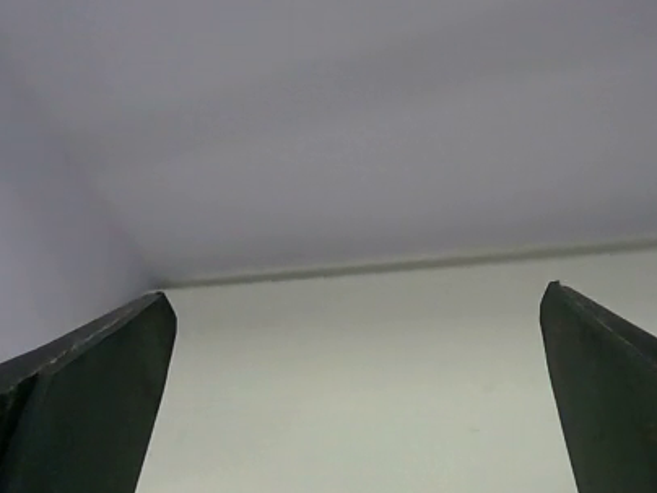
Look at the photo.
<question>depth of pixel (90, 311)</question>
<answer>around 1022 mm</answer>
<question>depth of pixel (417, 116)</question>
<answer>around 737 mm</answer>
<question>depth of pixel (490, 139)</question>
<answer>around 715 mm</answer>
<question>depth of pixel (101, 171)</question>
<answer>around 1045 mm</answer>
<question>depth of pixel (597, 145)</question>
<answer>around 663 mm</answer>
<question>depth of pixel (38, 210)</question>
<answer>around 962 mm</answer>
